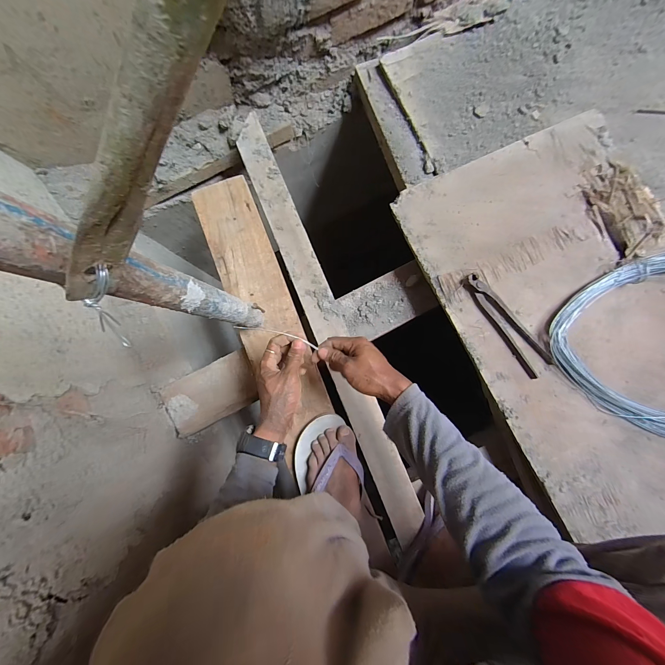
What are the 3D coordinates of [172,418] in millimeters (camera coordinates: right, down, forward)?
(-319, 173, 573)

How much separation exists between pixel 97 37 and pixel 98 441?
606 millimetres

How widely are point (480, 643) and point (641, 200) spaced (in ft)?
2.413

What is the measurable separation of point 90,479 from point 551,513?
28.69 inches

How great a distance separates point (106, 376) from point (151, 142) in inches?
19.68

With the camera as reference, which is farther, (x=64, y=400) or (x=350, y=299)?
(x=350, y=299)

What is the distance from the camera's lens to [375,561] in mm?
483

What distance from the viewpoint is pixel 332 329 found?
56.4cm

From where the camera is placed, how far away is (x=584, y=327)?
0.538 metres

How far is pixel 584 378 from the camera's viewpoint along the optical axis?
0.508 meters

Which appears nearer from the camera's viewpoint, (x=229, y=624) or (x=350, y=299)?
(x=229, y=624)

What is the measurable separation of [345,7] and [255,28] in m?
0.208

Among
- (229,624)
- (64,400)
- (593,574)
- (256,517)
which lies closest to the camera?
(229,624)

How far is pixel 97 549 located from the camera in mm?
366

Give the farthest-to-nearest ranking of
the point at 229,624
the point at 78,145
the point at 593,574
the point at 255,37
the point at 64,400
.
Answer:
the point at 78,145 > the point at 255,37 > the point at 64,400 > the point at 593,574 > the point at 229,624

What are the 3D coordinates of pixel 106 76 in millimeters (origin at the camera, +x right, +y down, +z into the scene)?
(-376, -426, 478)

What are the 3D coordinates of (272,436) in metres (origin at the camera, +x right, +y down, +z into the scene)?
(-0.078, 0.135, 0.375)

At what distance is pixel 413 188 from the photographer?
1.872 feet

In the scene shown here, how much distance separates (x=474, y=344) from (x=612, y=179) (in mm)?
417

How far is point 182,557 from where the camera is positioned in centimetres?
13.3

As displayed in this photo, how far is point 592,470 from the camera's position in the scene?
50.4 cm

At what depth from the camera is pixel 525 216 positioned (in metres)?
0.560

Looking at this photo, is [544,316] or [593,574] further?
[544,316]
